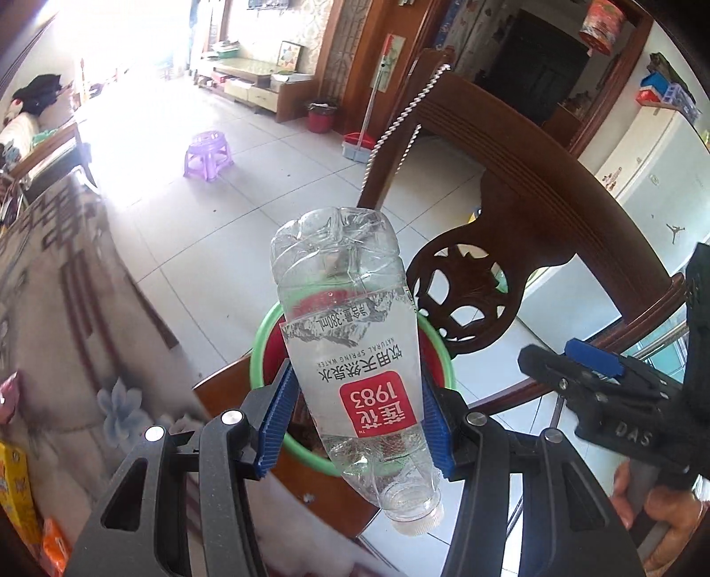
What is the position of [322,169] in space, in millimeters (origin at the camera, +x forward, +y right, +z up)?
(1592, -206, 823)

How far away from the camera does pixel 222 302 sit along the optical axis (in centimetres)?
98.7

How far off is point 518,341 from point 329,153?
5.528 ft

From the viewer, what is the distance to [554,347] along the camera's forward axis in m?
1.269

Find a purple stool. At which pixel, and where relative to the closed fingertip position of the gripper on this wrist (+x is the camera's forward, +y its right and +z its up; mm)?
[206, 153], offset (1096, -850, 868)

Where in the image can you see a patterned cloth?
(58, 275)

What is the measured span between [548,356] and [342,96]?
2.252 m

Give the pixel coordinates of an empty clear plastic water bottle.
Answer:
(350, 346)

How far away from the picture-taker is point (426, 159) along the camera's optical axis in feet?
6.644

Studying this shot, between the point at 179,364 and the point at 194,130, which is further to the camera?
the point at 194,130

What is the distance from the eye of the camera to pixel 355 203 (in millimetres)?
1483

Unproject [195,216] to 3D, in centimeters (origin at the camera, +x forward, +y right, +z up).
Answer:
(117.2, -81.1, 42.2)

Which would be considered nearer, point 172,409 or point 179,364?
point 172,409

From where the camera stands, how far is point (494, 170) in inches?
9.77

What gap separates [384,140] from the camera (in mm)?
292

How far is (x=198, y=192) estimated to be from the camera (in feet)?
4.148

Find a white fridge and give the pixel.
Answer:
[652, 164]

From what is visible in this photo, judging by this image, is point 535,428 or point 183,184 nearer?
point 535,428

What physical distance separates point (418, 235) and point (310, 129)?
50.21 inches

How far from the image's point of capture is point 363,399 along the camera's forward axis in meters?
0.093

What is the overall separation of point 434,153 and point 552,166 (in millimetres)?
2332
